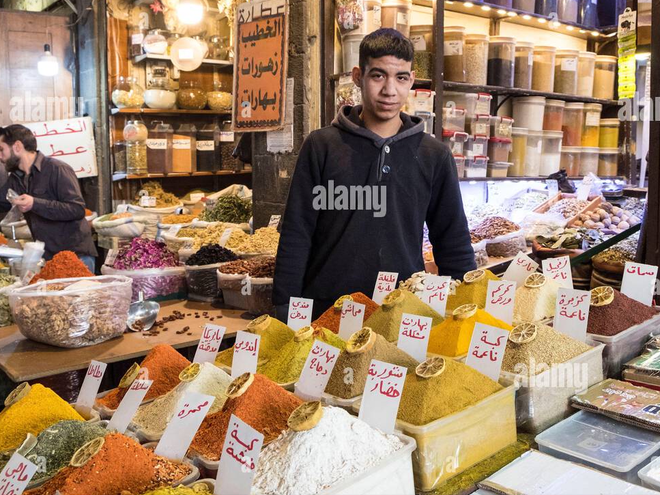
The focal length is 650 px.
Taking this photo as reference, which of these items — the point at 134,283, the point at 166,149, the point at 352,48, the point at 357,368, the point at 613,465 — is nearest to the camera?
the point at 613,465

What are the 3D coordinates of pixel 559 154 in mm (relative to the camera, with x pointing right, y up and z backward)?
(1712, 693, -4802)

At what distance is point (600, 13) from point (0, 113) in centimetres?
520

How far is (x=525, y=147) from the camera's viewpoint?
4.61 metres

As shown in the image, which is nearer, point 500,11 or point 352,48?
point 352,48

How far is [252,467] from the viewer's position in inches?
37.3

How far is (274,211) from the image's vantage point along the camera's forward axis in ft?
12.8

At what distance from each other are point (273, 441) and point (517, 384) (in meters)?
0.47

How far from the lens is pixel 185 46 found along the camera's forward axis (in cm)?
527

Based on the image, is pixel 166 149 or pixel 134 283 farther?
pixel 166 149

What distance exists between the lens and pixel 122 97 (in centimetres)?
583

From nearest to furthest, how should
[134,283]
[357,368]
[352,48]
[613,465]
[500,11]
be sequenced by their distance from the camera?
[613,465] < [357,368] < [134,283] < [352,48] < [500,11]

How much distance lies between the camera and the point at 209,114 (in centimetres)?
644

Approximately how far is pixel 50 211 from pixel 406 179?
2548 millimetres

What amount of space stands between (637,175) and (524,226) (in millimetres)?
1832

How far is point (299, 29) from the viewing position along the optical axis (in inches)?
142

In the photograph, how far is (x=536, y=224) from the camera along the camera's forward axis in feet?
13.3

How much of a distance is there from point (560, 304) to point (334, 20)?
8.42ft

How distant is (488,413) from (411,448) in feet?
0.66

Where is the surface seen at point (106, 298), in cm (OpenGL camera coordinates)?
(-82, -19, -243)

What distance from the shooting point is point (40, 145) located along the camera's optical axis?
592cm

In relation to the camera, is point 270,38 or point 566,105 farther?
point 566,105

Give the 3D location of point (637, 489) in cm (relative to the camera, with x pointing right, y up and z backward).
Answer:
(46, -36, -96)
